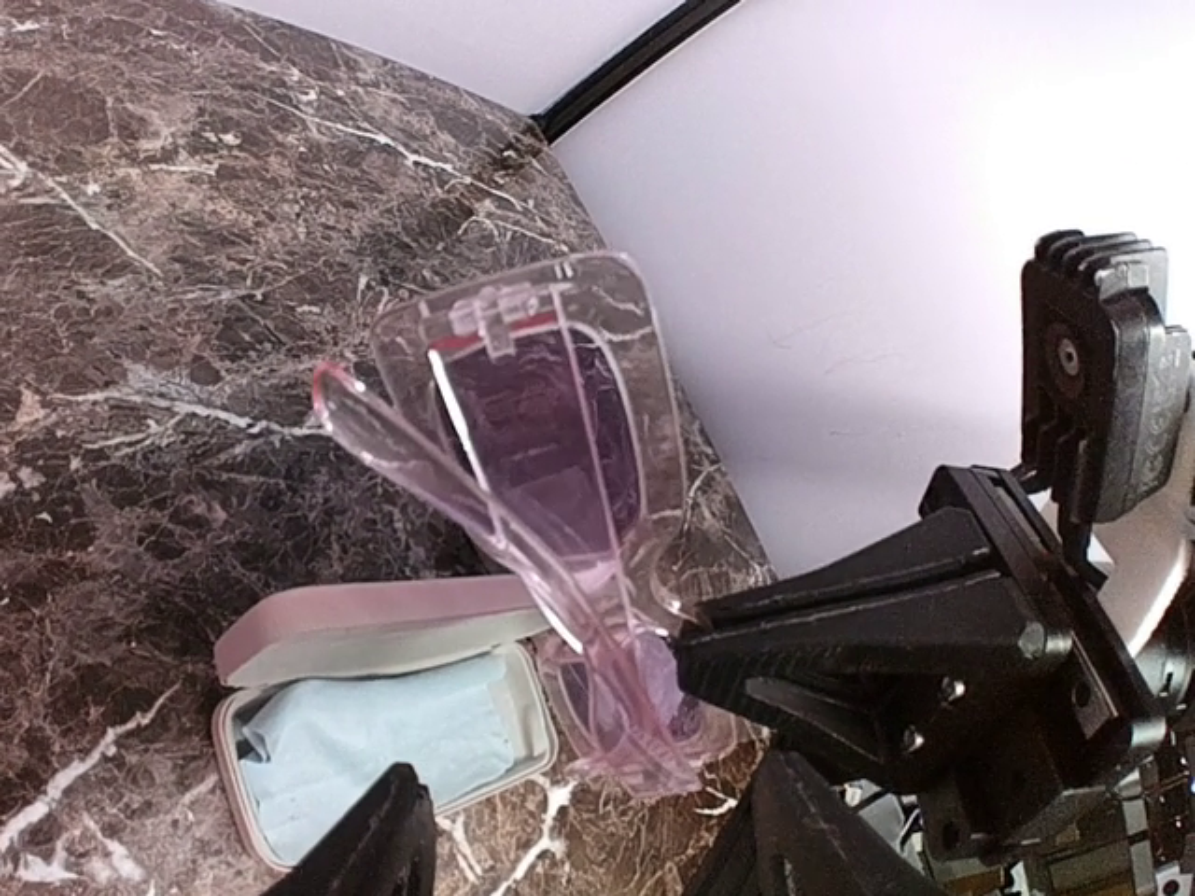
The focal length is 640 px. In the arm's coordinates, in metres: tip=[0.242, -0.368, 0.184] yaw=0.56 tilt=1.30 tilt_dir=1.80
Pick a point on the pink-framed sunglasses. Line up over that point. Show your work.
Pink-framed sunglasses: pixel (561, 430)
Spot straight below the gripper: (238, 822)
Error right in the image ≈ -0.030 m (measured in the arm's xy plane; from this camera angle, the point appears right of the landing spot)
Error up in the image ≈ 0.044 m
Image right, in the arm's axes = (cos(yaw), sin(yaw)) = (cos(0.56), sin(0.56)) = (0.847, 0.531)
Image up, in the arm's axes = (-sin(yaw), cos(yaw)) = (-0.531, 0.847)
Move = error right × image right + error up × image up = -0.030 × (0.847, 0.531) + 0.044 × (-0.531, 0.847) = (-0.049, 0.021) m
Goal = tip + move = (0.242, -0.368) + (-0.049, 0.021) = (0.193, -0.347) m
Distance to move = √((-0.049)² + 0.021²) = 0.053 m
Already lined up (within 0.02 m)? 0.053 ≥ 0.02, so no
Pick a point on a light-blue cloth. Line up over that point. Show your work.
Light-blue cloth: pixel (374, 738)
Spot straight below the gripper: (238, 822)
Error right in the image ≈ 0.052 m
Error up in the image ≈ 0.049 m
Image right, in the arm's axes = (cos(yaw), sin(yaw)) = (cos(0.56), sin(0.56)) = (0.847, 0.531)
Image up, in the arm's axes = (-sin(yaw), cos(yaw)) = (-0.531, 0.847)
Move = error right × image right + error up × image up = 0.052 × (0.847, 0.531) + 0.049 × (-0.531, 0.847) = (0.018, 0.069) m
Goal = tip + move = (0.242, -0.368) + (0.018, 0.069) = (0.260, -0.299) m
Distance to move = √(0.018² + 0.069²) = 0.071 m
Already lined up (within 0.02 m)? 0.071 ≥ 0.02, so no
